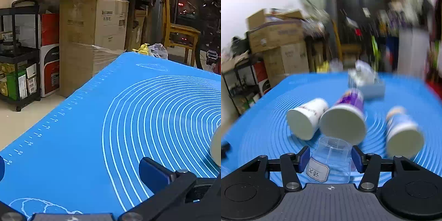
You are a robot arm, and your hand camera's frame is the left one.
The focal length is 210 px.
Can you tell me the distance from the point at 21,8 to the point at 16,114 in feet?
1.834

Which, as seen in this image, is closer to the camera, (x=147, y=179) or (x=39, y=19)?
(x=147, y=179)

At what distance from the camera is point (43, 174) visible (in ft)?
0.635

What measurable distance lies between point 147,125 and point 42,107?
923 millimetres

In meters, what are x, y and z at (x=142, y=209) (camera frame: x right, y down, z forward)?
(0.013, 0.036, 0.069)

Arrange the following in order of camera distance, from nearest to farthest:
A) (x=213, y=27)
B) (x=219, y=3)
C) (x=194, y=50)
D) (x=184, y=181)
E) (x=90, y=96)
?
1. (x=184, y=181)
2. (x=90, y=96)
3. (x=219, y=3)
4. (x=213, y=27)
5. (x=194, y=50)

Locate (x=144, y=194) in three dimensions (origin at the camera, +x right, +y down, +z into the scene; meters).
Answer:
(0.037, 0.083, 0.192)

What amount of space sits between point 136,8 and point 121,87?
4.244 feet

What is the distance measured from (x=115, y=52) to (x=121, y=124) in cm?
95.5

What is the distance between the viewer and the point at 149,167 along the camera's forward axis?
12.9 centimetres

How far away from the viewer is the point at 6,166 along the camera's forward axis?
0.192 meters

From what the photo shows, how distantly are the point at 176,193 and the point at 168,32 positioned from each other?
2.038 metres

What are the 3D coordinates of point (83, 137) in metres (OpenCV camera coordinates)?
(-0.034, 0.034, 0.255)

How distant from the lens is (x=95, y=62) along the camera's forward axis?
1046 millimetres

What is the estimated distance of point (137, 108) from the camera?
33.5cm

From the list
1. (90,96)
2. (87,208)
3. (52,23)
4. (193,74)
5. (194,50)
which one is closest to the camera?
(87,208)

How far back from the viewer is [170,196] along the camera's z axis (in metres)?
0.077

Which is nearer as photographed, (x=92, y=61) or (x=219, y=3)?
(x=92, y=61)

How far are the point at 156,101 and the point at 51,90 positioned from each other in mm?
978

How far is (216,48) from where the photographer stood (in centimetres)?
136.6

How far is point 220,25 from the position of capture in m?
1.347

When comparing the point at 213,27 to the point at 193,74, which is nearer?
the point at 193,74

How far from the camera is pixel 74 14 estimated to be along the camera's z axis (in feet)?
3.113
